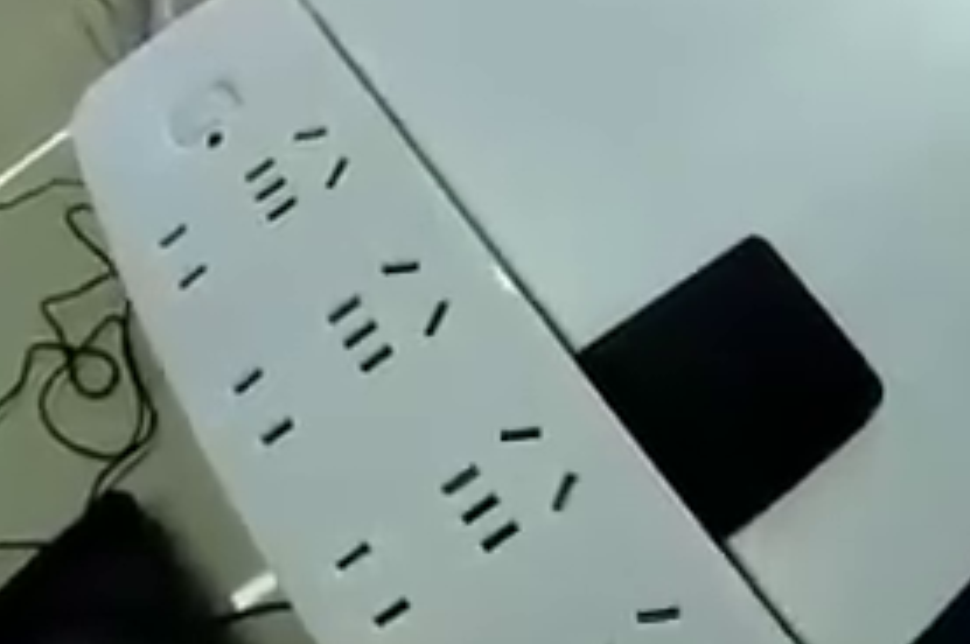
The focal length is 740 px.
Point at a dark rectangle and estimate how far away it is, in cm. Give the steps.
Position in the image: (733, 376)
Opposite edges: (667, 293), (807, 472)
Apparent size = sqrt((807 - 667)**2 + (472 - 293)**2) = 227 px
Physical size ~ 5.0 cm
Distance from the camera = focal length * physical size / apparent size = 740 * 5.0 / 227 = 16.3 cm
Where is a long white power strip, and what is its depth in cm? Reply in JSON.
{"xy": [470, 533], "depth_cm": 13.2}
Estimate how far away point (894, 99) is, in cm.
19.2
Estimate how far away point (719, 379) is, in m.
0.157
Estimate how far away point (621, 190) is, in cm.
17.2
